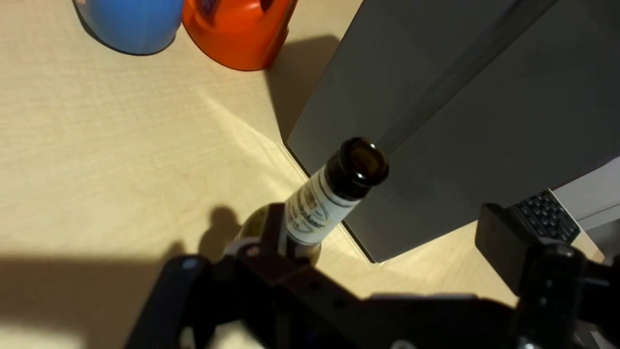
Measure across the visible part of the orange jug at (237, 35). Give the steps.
Real size ≈ 12.9 cm
Edges: (189, 35), (286, 35)
Apparent size = 286 - 189 = 97 px
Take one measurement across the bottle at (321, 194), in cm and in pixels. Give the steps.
Real size ≈ 2.7 cm
Edges: (306, 182), (346, 215)
Apparent size = sqrt((346 - 306)^2 + (215 - 182)^2) = 52 px
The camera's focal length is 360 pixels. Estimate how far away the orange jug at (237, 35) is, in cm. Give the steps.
Distance from the camera = focal length * real size / apparent size = 360 * 12.9 / 97 = 47.9 cm
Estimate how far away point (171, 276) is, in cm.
10.1
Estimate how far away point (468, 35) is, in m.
0.24
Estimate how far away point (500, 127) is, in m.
0.25
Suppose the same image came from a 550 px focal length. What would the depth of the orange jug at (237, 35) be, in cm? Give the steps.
Distance from the camera = focal length * real size / apparent size = 550 * 12.9 / 97 = 73.1 cm
